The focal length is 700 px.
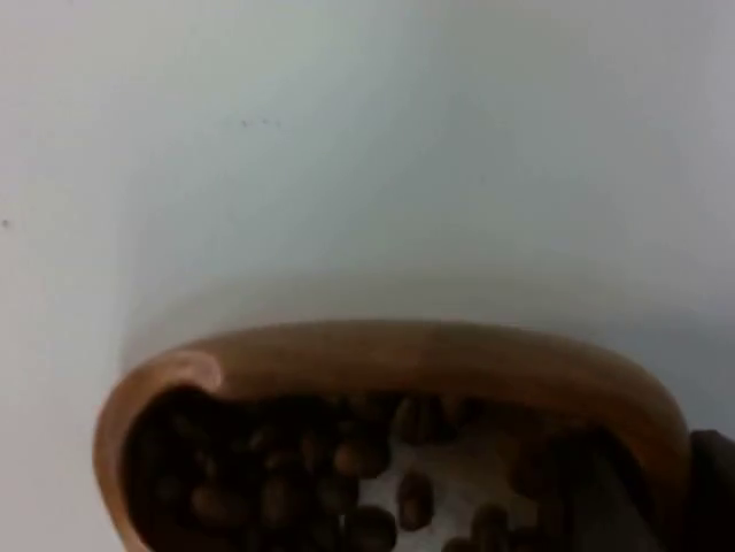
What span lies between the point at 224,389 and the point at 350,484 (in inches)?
1.14

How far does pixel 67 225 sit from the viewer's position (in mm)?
127

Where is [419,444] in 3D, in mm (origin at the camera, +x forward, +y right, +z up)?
(120, 9, -26)

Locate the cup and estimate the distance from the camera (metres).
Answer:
[391, 368], 0.108 metres

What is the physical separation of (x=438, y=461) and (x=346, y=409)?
1.9cm

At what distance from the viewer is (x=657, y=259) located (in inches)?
5.02

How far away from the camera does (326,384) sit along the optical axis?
11.0 cm

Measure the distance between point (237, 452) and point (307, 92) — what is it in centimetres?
6.4

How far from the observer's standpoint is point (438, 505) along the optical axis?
0.411 ft

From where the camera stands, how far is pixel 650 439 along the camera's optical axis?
0.103 m

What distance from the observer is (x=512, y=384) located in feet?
0.350

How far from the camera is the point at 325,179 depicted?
126 mm

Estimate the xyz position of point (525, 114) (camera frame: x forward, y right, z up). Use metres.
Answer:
(0.124, 0.028, 0.032)

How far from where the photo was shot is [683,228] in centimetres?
12.7

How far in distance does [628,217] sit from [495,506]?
5.7 centimetres
